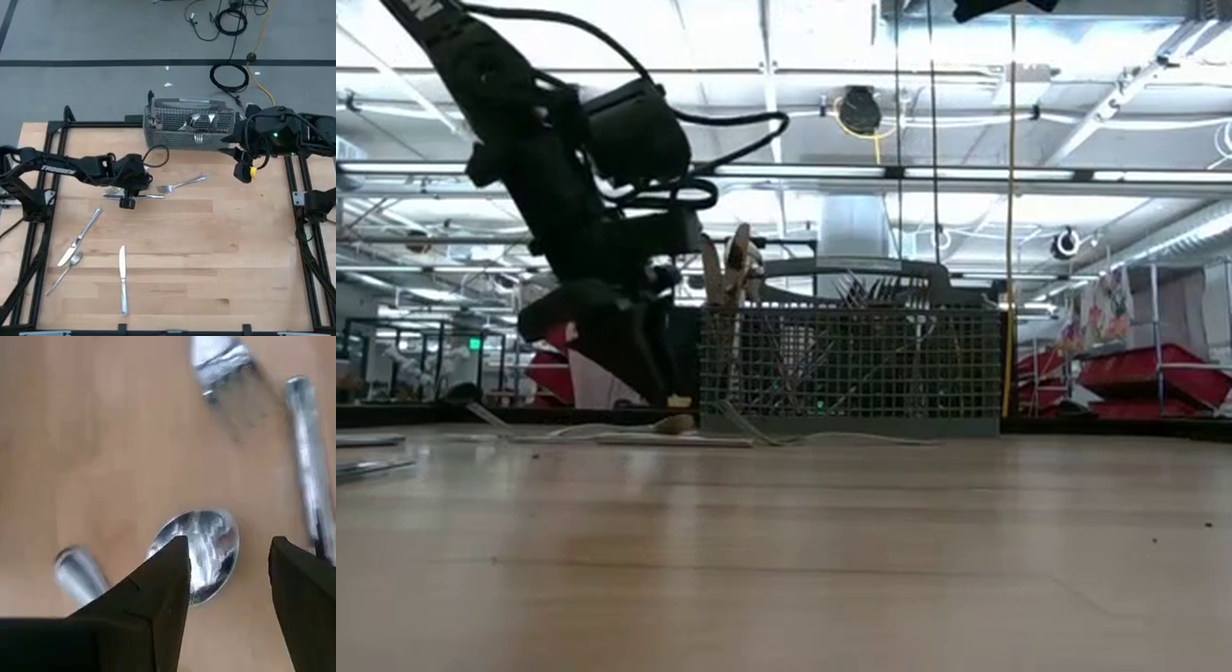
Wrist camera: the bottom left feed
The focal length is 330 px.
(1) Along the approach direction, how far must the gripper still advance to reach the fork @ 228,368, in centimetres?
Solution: Around 7.0 centimetres
